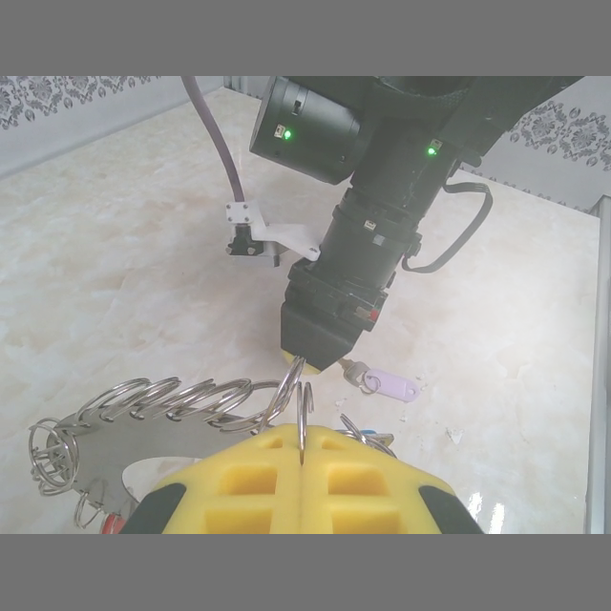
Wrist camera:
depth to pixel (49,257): 394mm
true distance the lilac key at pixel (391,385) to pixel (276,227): 170mm
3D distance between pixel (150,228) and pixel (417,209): 325mm
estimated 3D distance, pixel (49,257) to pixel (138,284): 106mm
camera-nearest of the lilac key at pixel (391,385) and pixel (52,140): the lilac key at pixel (391,385)
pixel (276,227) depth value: 280mm
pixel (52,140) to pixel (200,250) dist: 327mm
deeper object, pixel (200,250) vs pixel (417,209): pixel (200,250)
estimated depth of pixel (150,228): 441mm
